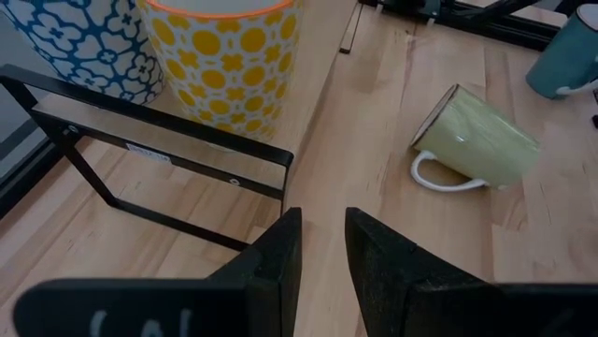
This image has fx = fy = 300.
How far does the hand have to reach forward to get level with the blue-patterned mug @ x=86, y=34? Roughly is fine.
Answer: ~86 mm
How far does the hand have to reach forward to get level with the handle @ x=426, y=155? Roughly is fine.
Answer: ~272 mm
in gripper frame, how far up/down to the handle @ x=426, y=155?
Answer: 57 mm down
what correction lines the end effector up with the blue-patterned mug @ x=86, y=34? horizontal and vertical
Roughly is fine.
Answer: 130 mm to the left, 71 mm up
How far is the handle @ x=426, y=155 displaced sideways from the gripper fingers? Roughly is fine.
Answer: 149 mm to the right
